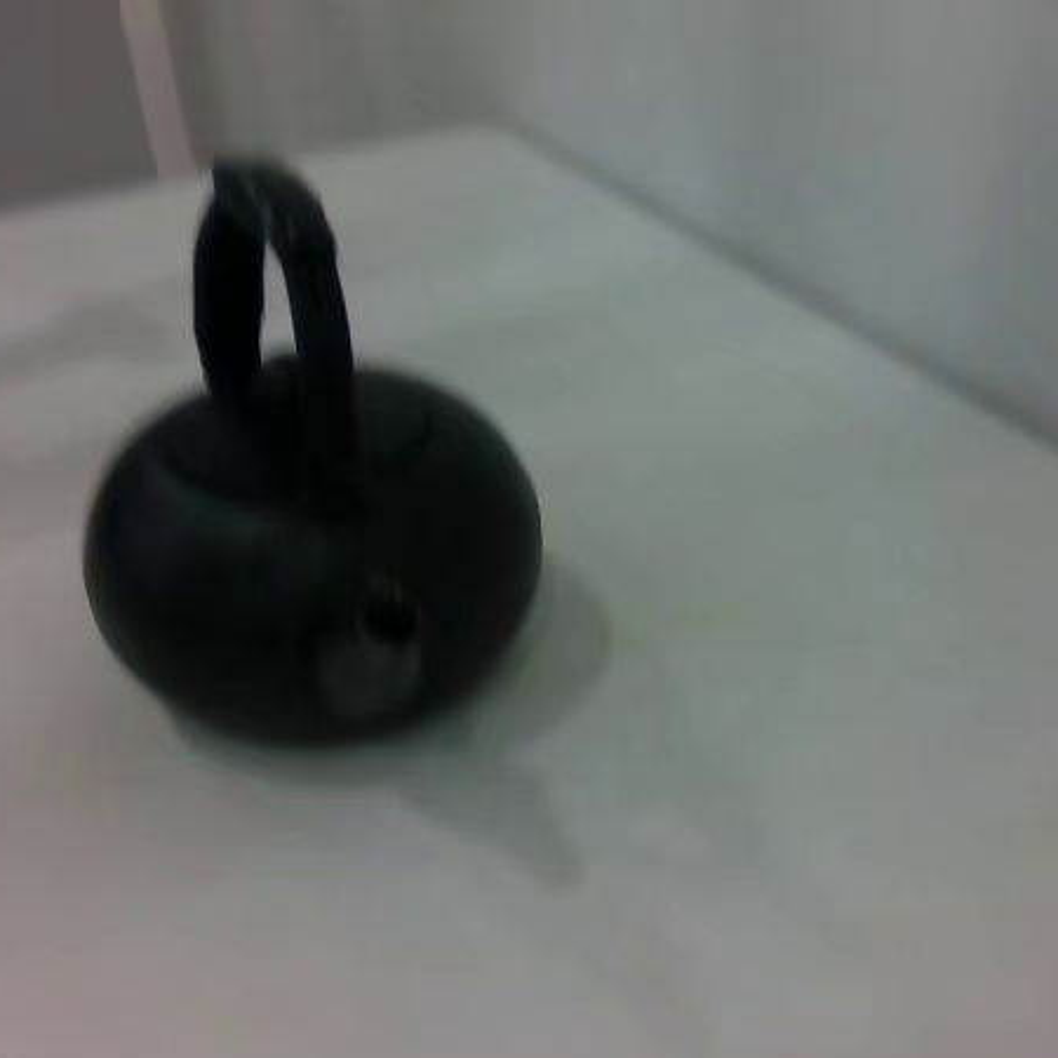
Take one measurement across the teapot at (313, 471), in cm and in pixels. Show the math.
Actual size ~ 11.2 cm
Edges: (159, 415), (541, 554)
Apparent size = sqrt((541 - 159)**2 + (554 - 415)**2) = 407 px
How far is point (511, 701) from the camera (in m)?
0.423
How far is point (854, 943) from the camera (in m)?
0.342
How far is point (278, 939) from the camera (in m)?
0.354
